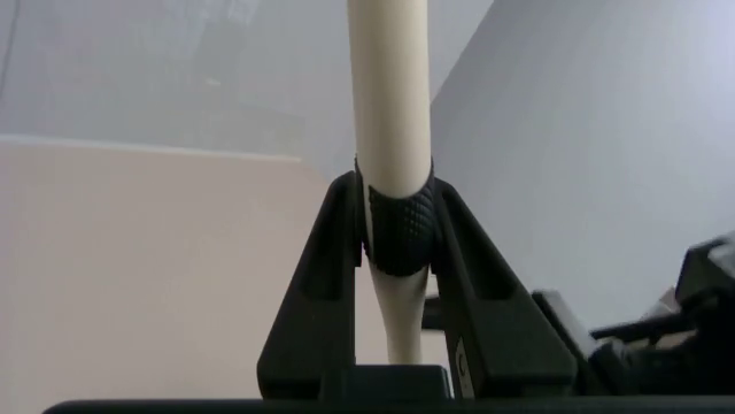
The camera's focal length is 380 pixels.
The depth of the surface at <162, 224> is 0.515 meters.
Looking through the camera, the surface at <159, 239> is about 0.488 meters away.
By my estimate, the surface at <267, 311> is 0.483 meters from the camera.
Between the surface at <130, 392> and the surface at <183, 275>, the one closer to the camera is the surface at <130, 392>.
The distance from the camera to the surface at <153, 148> is 0.674 meters.
